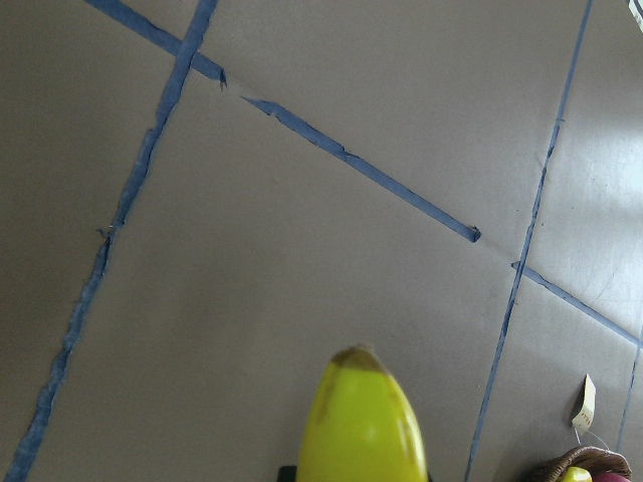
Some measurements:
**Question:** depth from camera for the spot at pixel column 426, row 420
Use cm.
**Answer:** 41.9 cm, roughly.

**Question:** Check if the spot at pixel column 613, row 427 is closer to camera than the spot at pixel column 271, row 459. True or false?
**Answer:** false

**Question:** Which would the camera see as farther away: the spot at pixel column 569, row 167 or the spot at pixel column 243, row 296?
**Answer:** The spot at pixel column 569, row 167.

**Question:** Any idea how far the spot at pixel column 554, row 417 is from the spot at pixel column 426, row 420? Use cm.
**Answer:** My estimate is 24.8 cm.

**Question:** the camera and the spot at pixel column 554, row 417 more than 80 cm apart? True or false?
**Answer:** false

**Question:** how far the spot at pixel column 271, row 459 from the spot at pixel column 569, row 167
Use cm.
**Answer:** It's about 45.9 cm.

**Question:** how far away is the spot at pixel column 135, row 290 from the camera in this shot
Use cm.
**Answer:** About 25.5 cm.

